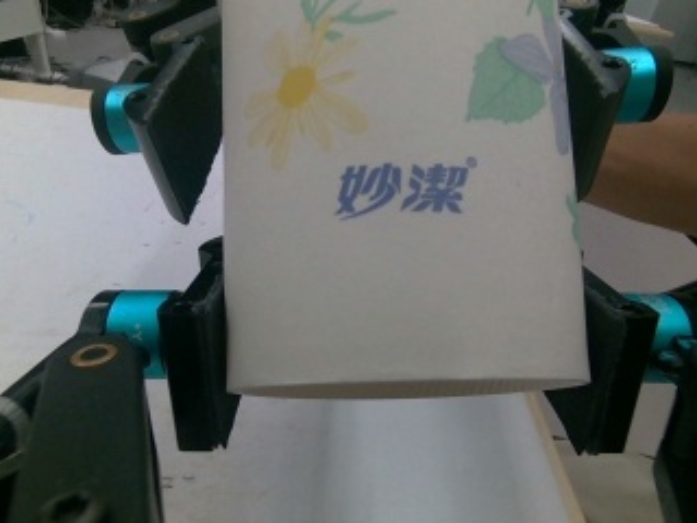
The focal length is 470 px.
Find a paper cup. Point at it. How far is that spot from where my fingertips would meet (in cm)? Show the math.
Where the fingertips would meet: at (382, 292), depth ≈ 11.4 cm
Paper cup: at (401, 247), depth ≈ 6.4 cm
Ahead = object depth - fingertip depth = 6.4 - 11.4 = -5.0 cm
Right of the fingertips ≈ -0.1 cm
Down from the fingertips ≈ -0.9 cm
Distance = √(ahead² + right² + down²) = √((-5.0)² + (-0.1)² + (-0.9)²) = 5.1 cm
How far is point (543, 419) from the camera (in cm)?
23.1
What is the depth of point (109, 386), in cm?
6.4
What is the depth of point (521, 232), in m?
0.068
